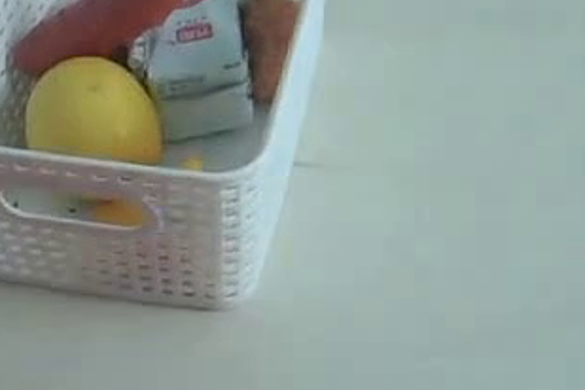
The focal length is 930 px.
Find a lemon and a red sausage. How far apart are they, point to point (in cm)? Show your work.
Lemon: at (89, 106), depth ≈ 38.3 cm
Red sausage: at (118, 10), depth ≈ 40.0 cm
Gap in the image plane ≈ 4.4 cm
Depth gap = 40.0 - 38.3 = 1.7 cm
Total distance = sqrt(gap in the image plane^2 + depth gap^2) = sqrt(4.4^2 + 1.7^2) = 4.7 cm
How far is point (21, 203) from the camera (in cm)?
36.9
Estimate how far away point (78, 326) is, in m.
0.38
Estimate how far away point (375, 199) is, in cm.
42.1
